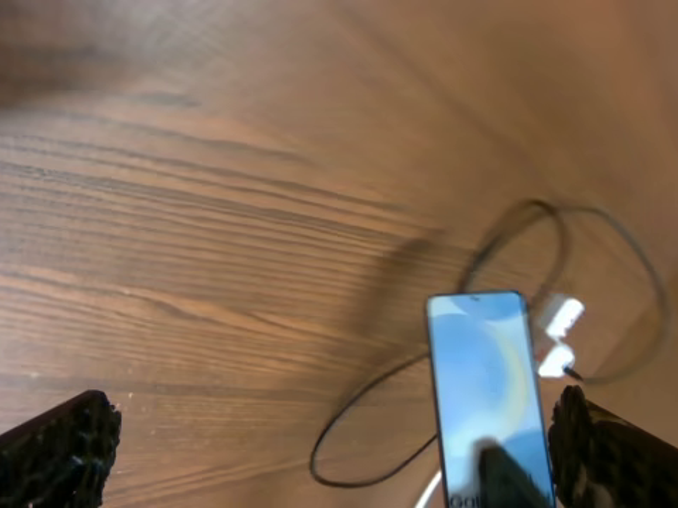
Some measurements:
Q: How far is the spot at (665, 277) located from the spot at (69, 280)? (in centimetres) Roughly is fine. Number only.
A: 99
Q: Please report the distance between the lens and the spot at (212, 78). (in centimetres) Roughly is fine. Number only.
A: 26
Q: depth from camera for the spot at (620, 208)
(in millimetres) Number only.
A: 639
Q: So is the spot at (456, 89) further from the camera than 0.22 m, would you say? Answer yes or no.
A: yes
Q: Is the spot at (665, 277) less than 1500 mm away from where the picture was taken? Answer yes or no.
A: yes
